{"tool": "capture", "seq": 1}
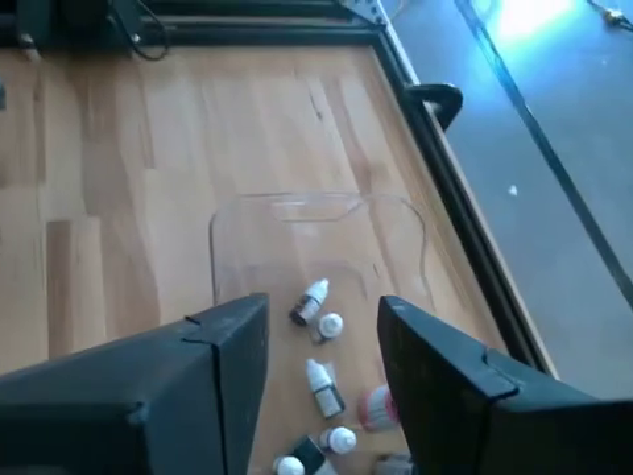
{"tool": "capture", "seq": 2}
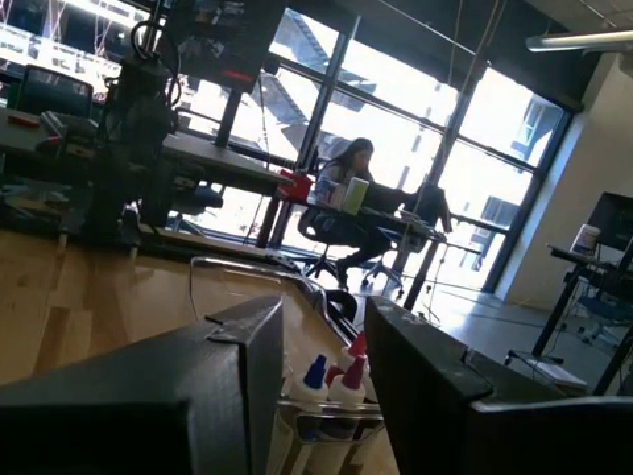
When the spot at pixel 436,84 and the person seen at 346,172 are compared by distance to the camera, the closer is the person seen at 346,172.
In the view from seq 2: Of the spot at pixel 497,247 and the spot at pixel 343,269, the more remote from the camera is the spot at pixel 497,247.
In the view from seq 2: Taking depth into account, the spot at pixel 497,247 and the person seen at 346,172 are 269.1 centimeters apart.
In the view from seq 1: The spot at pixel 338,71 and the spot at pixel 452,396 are 53.7 centimeters apart.
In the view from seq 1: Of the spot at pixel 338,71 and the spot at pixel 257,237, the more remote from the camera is the spot at pixel 338,71.
